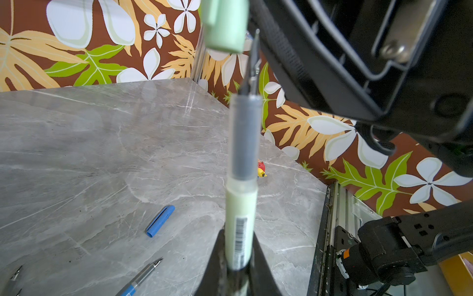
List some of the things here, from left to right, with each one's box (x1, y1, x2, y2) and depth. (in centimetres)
blue pen: [121, 258, 163, 296], 23.9 cm
blue pen cap: [146, 205, 175, 238], 28.0 cm
red and yellow toy: [258, 159, 267, 177], 45.1 cm

